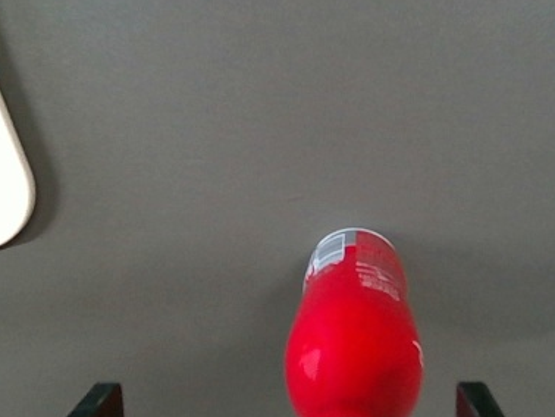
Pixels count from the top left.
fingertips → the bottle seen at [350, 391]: 2.2 centimetres
